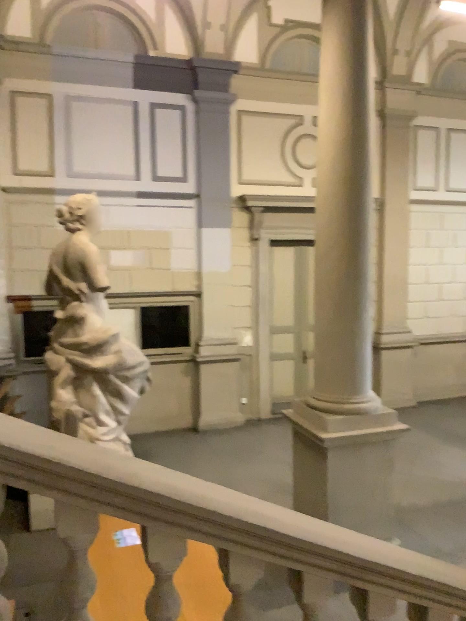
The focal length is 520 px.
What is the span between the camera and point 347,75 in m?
4.57

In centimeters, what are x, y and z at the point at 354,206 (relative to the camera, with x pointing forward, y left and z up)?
(466, -108, 92)

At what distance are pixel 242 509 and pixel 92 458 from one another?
52 cm

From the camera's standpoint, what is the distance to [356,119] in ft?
15.2

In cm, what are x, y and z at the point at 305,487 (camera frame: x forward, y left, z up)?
(492, -68, -170)

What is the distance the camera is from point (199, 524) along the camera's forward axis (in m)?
1.65

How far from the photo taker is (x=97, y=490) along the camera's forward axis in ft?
5.05

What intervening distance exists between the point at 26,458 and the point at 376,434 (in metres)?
3.79

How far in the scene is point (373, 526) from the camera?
4492mm

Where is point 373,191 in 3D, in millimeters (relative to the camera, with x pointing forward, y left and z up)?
(4738, -1276, 1068)

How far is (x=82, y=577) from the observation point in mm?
1626

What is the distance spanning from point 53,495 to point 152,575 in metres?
0.51

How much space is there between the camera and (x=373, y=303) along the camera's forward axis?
486 centimetres

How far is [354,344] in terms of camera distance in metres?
4.75

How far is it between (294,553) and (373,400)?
330 cm

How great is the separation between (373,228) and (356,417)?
173cm

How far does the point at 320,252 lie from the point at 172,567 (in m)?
3.37

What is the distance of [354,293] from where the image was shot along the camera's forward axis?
4707mm
